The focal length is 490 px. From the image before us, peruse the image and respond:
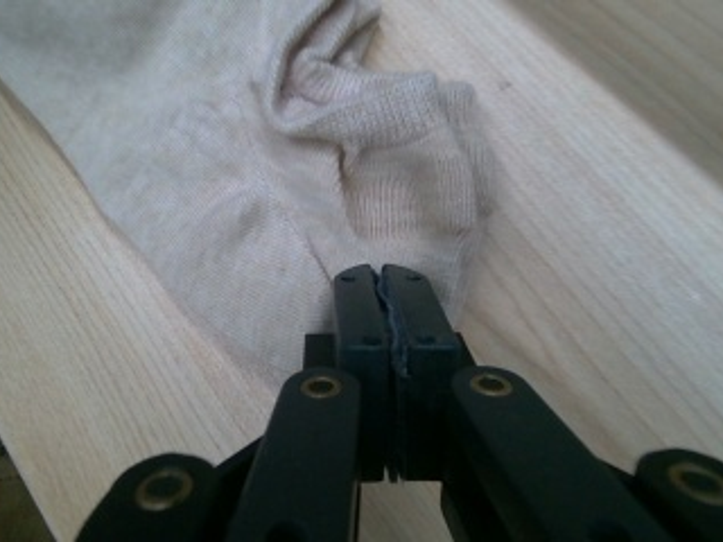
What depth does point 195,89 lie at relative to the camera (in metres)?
0.132

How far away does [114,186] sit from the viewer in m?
0.131

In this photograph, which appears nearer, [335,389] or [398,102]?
[335,389]

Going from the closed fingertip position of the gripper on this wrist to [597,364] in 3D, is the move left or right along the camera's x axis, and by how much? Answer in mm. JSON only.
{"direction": "right", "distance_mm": 49}

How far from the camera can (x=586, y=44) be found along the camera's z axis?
12.4cm

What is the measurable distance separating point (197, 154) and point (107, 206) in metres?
0.029

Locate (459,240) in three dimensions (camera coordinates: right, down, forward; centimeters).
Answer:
(2.2, -0.7, 11.0)

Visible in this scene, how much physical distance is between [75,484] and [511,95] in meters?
0.146

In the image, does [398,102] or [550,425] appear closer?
[550,425]

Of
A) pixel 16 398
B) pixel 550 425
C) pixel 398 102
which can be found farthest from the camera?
pixel 16 398

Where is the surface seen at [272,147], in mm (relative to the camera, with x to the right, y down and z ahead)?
(-22, -30, 120)

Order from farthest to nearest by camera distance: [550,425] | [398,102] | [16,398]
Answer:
1. [16,398]
2. [398,102]
3. [550,425]

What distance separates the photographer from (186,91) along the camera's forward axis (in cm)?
13.3

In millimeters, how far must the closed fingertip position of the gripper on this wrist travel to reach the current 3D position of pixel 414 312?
37

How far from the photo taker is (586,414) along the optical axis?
0.109 m

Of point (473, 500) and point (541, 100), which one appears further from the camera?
point (541, 100)

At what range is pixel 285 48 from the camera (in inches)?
4.72

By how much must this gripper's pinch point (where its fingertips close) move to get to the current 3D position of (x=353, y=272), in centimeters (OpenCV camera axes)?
(-0.4, -0.8, -2.2)

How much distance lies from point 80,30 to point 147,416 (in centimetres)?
11.6

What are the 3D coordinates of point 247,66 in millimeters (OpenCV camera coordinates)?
(-31, -55, 130)

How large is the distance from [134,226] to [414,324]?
0.090 m

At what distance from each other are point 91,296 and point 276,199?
0.059 metres

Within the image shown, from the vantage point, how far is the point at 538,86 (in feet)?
0.404

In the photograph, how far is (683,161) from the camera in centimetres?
11.6

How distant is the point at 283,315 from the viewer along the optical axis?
10.8 centimetres

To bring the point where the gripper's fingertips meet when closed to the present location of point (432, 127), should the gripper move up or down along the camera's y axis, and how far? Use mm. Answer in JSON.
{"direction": "up", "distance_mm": 39}
